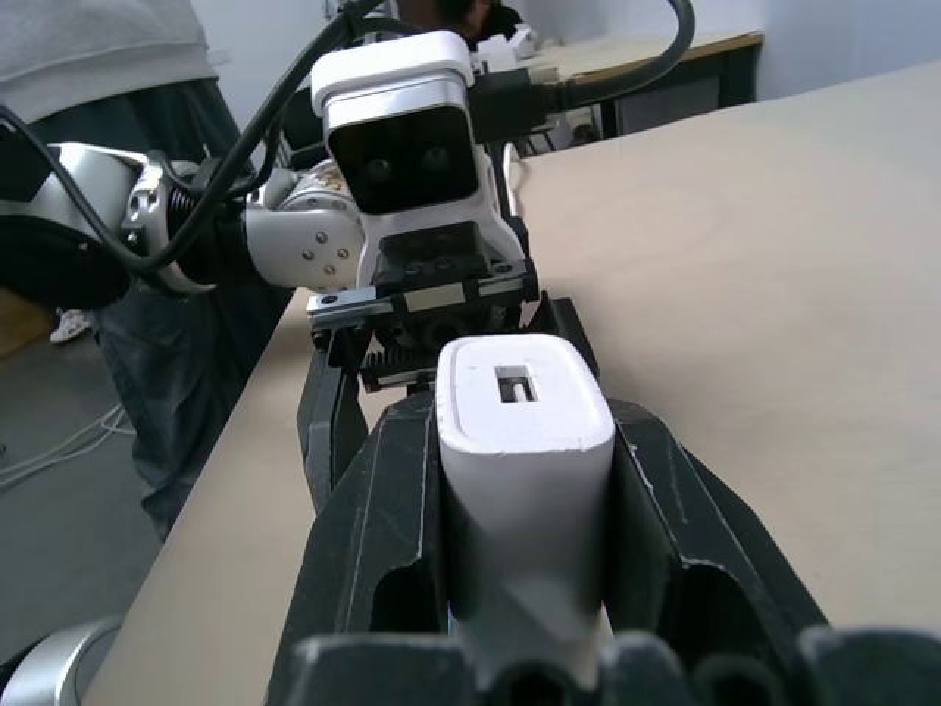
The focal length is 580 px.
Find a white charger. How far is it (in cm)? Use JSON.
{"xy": [524, 415], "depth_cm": 7.3}
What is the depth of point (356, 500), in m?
0.065
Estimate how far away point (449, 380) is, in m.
0.081
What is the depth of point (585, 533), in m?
0.072
